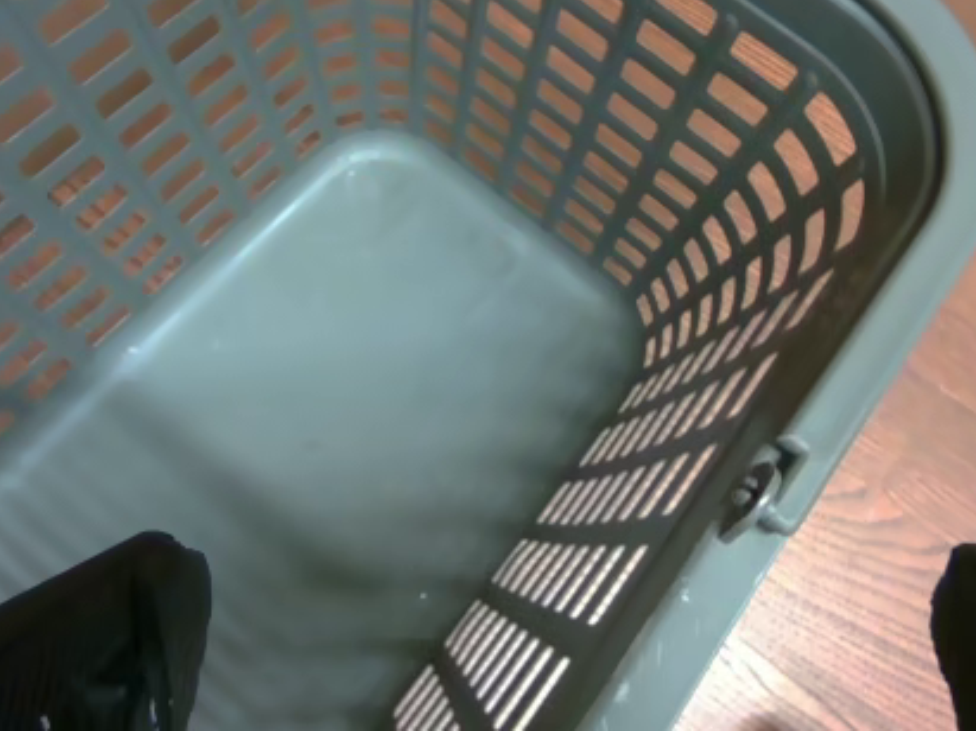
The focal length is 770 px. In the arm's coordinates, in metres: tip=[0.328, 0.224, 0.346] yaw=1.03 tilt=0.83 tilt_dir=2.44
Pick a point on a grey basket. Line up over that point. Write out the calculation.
Grey basket: at (917, 138)
Where the gripper would land: (447, 591)
Offset right in the image ≈ 0.117 m
Offset up in the image ≈ 0.122 m
Image right, in the arm's axes = (cos(yaw), sin(yaw)) = (cos(1.03), sin(1.03)) = (0.515, 0.857)
Image up, in the arm's axes = (-sin(yaw), cos(yaw)) = (-0.857, 0.515)
Move = offset right × image right + offset up × image up = 0.117 × (0.515, 0.857) + 0.122 × (-0.857, 0.515) = (-0.044, 0.163) m
New position = tip + move = (0.328, 0.224) + (-0.044, 0.163) = (0.284, 0.387) m
Distance to move = √((-0.044)² + 0.163²) = 0.169 m
Lined up to begin with (within 0.02 m)? 0.169 ≥ 0.02, so no
